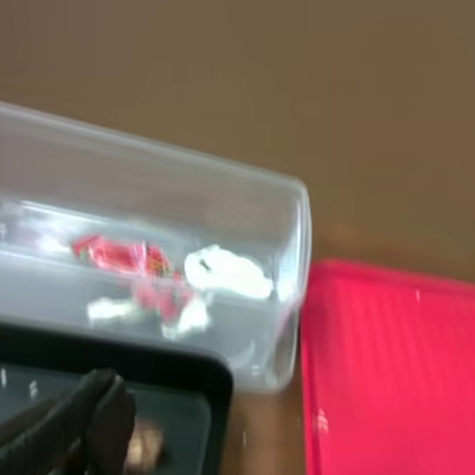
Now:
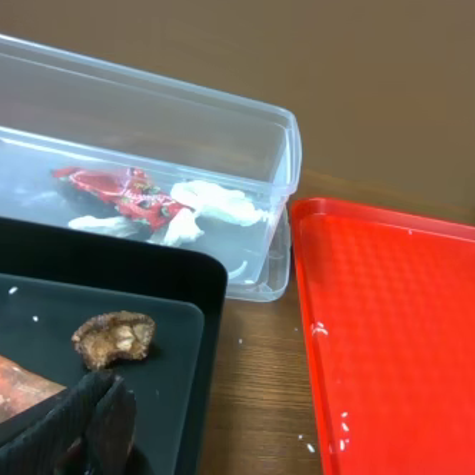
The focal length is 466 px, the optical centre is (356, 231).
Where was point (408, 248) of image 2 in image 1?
[414, 315]
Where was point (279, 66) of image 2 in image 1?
[296, 125]
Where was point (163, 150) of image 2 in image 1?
[179, 218]
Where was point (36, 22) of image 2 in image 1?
[61, 80]
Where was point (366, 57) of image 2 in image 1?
[383, 119]
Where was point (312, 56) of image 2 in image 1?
[329, 116]
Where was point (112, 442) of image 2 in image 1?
on the gripper
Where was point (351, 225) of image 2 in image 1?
[359, 289]
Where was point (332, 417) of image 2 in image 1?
out of view
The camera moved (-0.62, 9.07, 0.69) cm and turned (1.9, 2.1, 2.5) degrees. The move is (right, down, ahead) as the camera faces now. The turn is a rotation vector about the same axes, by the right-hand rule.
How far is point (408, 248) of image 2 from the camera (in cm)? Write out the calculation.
In image 1: (414, 315)
Lens distortion: small
Corrected for the turn = (414, 315) rotated by (-1.9, -2.1, -2.5) degrees = (401, 328)
Parallax in y = 328 − 248 = 80 px
Pixels from centre = 328 − 231 = 97 px
Depth = (focal length × move down − pixels from centre × move ahead) / parallax = (466 × 9.07 − 97 × 0.69) / 80 = (4226.62 − 66.93) / 80 = 4159.69 / 80 = 52.0 cm
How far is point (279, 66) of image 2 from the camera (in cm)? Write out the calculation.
In image 1: (296, 125)
Lens distortion: small
Corrected for the turn = (296, 125) rotated by (-1.9, -2.1, -2.5) degrees = (275, 144)
Parallax in y = 144 − 66 = 78 px
Pixels from centre = 144 − 231 = -87 px
Depth = (focal length × move down − pixels from centre × move ahead) / parallax = (466 × 9.07 − (-87) × 0.69) / 78 = (4226.62 − (-60.03)) / 78 = 4286.65 / 78 = 55.0 cm
